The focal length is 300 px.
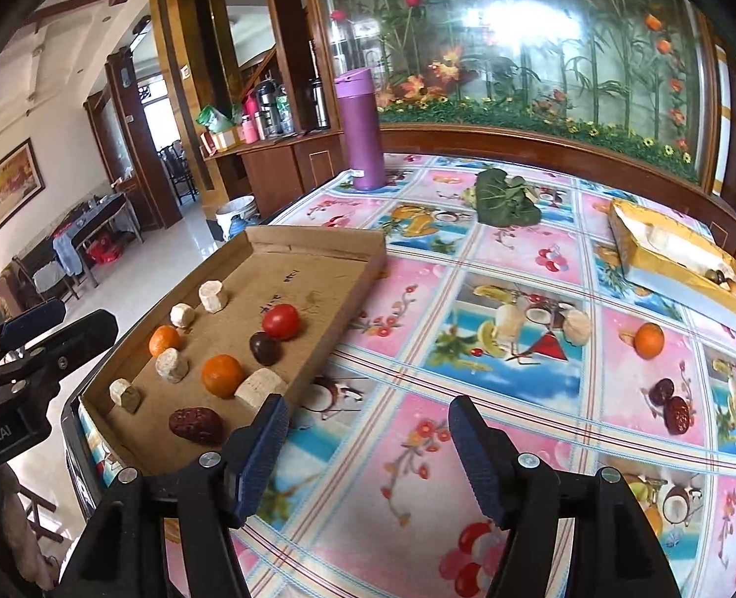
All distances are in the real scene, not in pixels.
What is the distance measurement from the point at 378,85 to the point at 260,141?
0.78 m

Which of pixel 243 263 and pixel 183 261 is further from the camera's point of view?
pixel 183 261

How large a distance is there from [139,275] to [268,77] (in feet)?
6.63

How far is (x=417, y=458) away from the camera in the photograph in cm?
16.5

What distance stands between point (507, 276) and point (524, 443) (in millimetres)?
173

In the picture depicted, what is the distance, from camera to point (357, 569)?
0.375ft

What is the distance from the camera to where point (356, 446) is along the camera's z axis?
0.18 metres

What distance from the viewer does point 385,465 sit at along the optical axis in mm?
164

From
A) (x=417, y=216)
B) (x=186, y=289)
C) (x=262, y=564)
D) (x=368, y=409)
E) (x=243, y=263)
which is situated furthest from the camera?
(x=417, y=216)

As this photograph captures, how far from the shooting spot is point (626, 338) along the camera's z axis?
19.8 centimetres

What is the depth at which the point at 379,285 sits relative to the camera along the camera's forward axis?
299mm

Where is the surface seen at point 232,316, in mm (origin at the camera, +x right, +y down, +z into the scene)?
(-139, 17, 289)

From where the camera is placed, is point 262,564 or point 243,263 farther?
point 243,263

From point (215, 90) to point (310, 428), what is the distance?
90.50 inches

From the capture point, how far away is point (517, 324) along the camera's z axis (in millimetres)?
235

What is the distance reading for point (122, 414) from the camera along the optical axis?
0.668 ft

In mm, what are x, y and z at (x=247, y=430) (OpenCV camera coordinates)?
(-39, 41, 85)

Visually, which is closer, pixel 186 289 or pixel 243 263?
pixel 186 289

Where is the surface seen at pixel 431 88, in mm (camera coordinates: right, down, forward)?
(275, -924, 1073)

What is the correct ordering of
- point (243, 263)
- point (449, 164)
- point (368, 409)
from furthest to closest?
point (449, 164) > point (243, 263) > point (368, 409)

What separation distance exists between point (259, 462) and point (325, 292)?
0.23m

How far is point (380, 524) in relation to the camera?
0.14m

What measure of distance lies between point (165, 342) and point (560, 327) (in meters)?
0.36
